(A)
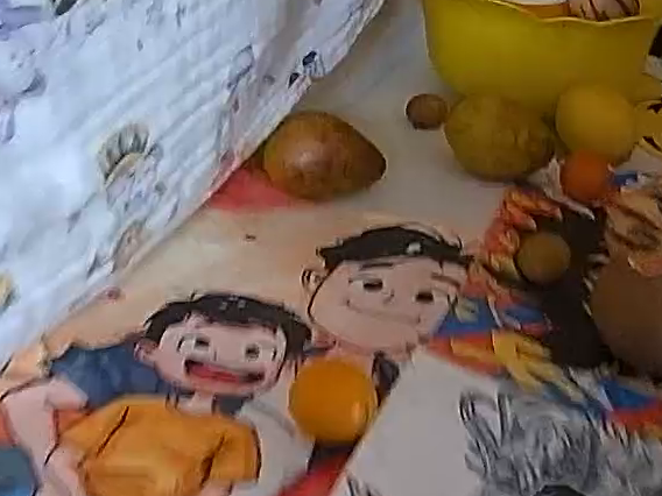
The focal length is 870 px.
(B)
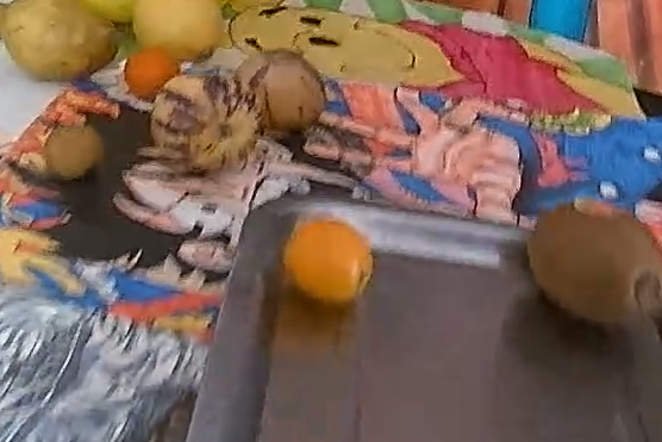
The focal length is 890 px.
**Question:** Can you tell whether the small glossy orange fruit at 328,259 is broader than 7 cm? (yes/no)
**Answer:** No.

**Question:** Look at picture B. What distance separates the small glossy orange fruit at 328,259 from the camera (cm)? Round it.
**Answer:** 34 cm.

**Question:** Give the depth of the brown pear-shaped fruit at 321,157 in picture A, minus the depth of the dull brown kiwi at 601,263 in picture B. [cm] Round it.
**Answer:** 16 cm.

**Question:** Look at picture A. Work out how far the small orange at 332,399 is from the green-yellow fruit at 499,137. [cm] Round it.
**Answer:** 26 cm.

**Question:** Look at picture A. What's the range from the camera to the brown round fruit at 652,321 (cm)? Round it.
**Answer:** 36 cm.

